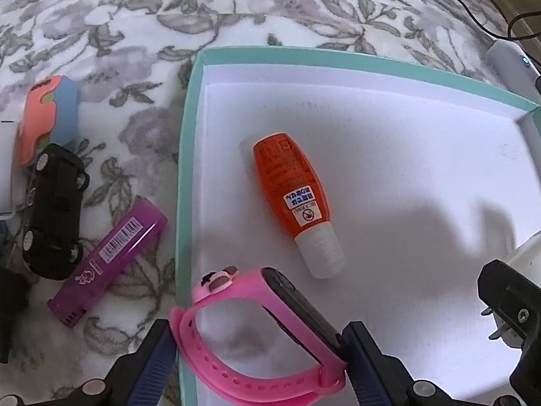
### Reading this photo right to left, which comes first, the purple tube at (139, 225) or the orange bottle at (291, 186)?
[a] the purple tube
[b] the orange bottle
[b] the orange bottle

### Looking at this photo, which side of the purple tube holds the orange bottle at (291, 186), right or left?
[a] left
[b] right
[b] right

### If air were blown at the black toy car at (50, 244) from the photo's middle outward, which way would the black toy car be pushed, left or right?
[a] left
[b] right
[a] left

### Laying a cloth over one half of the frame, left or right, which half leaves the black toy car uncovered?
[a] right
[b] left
[a] right

